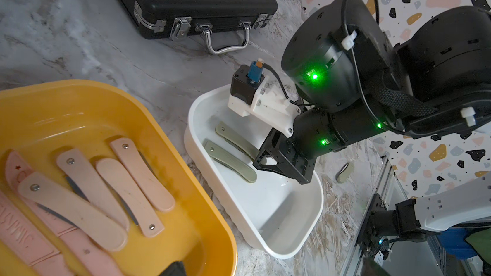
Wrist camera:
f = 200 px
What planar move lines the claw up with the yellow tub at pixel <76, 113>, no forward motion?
left: 20.3cm, then up: 3.5cm

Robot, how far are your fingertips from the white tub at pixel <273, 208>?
26.0cm

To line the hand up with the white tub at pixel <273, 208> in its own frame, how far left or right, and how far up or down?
right: 0.1cm, then down: 14.7cm

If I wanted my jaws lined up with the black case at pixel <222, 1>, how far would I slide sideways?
left: 8.3cm

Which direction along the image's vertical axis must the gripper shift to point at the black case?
up

